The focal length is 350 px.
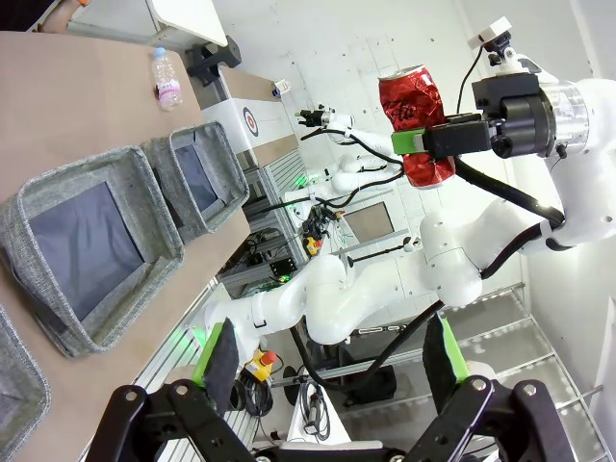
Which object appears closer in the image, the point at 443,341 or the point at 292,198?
the point at 443,341

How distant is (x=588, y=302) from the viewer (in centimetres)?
211.5

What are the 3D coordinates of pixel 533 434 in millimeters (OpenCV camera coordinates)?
(60, 54, 70)

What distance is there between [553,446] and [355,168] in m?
1.975

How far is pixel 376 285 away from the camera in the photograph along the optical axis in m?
0.783

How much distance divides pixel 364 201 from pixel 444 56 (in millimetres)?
1770

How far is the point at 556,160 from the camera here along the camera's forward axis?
340 millimetres

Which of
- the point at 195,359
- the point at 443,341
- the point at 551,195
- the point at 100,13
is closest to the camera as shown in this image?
the point at 443,341

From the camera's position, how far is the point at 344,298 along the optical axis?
31.61 inches

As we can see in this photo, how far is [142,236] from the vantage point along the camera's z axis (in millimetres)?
572

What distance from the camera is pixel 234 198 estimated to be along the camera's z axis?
3.002 ft

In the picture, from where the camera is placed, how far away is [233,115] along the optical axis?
5.573 feet

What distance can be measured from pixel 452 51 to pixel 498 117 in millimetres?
3400

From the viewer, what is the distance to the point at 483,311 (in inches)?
146.94

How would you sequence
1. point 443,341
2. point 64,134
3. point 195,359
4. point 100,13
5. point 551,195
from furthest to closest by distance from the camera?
point 551,195 → point 100,13 → point 195,359 → point 64,134 → point 443,341

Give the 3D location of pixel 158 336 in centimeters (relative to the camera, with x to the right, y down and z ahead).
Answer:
(-26.6, 17.4, 54.9)

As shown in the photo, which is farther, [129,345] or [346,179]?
[346,179]

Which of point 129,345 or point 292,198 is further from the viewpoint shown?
point 292,198

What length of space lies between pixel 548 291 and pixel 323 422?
298.6cm

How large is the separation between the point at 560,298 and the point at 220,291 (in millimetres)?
3136

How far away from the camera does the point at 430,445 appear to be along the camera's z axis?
0.072 m

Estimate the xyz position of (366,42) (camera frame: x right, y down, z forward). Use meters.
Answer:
(0.536, -1.915, 3.076)

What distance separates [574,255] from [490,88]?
2777 millimetres
